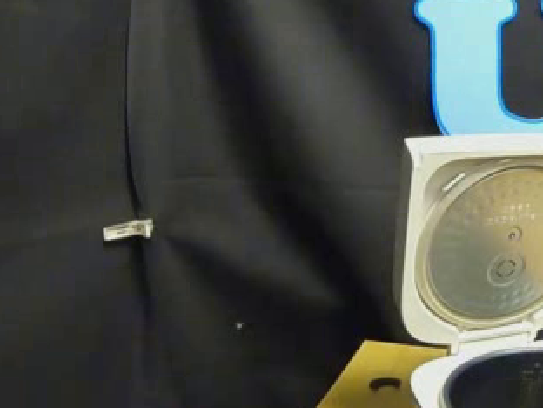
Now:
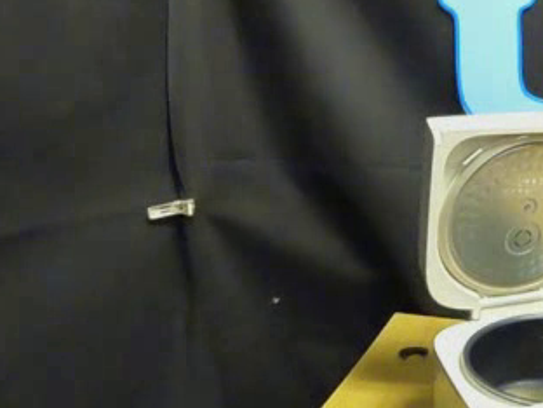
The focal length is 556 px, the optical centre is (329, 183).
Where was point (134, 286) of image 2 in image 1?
[89, 310]
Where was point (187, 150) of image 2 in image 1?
[145, 167]
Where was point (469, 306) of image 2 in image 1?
[447, 340]
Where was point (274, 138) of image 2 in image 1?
[238, 155]
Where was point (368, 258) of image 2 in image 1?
[336, 284]
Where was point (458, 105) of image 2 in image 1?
[434, 124]
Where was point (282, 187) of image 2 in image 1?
[247, 206]
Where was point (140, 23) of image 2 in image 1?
[100, 31]
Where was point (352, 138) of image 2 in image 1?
[320, 157]
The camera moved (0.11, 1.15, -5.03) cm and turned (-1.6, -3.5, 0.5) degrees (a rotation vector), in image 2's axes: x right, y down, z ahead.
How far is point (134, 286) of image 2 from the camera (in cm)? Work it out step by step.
Match in image 1: (89, 310)
Lens distortion: too large to triangulate
Estimated depth ≈ 91.0 cm
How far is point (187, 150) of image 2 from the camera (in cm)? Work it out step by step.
Match in image 1: (145, 167)
Lens distortion: too large to triangulate
Estimated depth ≈ 101.0 cm
